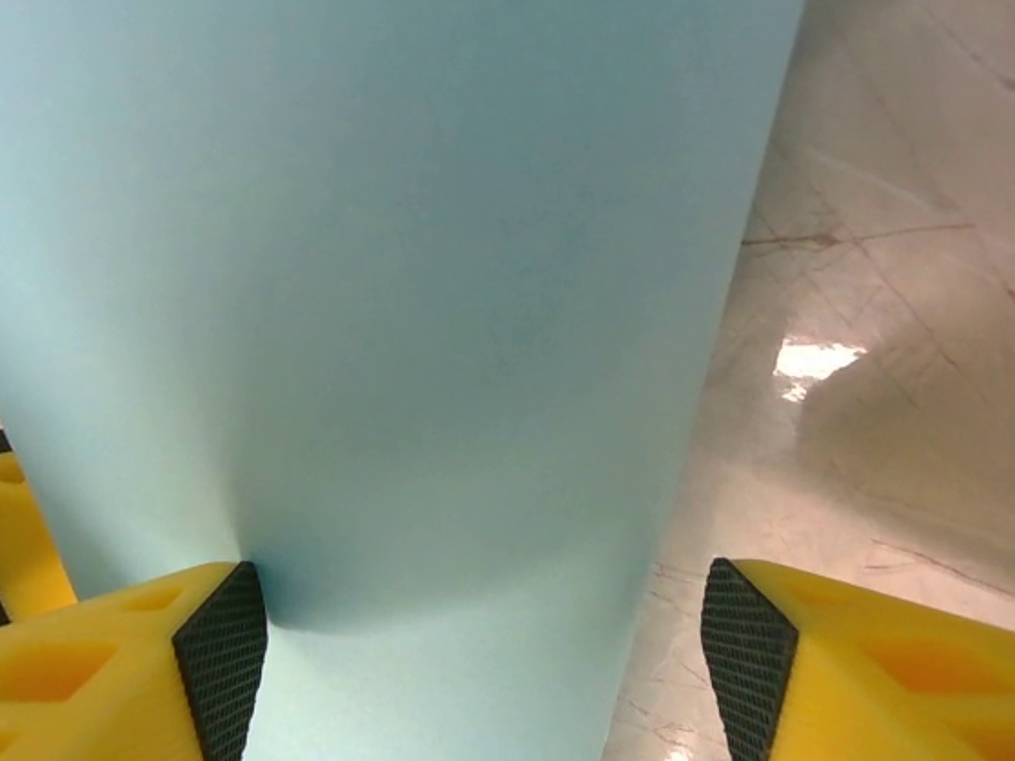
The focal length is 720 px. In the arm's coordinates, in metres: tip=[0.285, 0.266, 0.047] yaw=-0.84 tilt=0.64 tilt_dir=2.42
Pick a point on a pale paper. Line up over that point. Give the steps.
Pale paper: pixel (373, 217)
Spot straight below the gripper: (535, 536)
Error right in the picture ≈ -0.019 m
Error up in the picture ≈ 0.048 m
Picture right, in the arm's axes = (cos(yaw), sin(yaw)) = (cos(-0.84), sin(-0.84)) = (0.667, -0.745)
Picture up, in the arm's axes = (-sin(yaw), cos(yaw)) = (0.745, 0.667)
Move = error right × picture right + error up × picture up = -0.019 × (0.667, -0.745) + 0.048 × (0.745, 0.667) = (0.023, 0.046) m
Goal = tip + move = (0.285, 0.266) + (0.023, 0.046) = (0.308, 0.312) m
Length of the move = √(0.023² + 0.046²) = 0.051 m
Already lined up (within 0.02 m)? 0.051 ≥ 0.02, so no
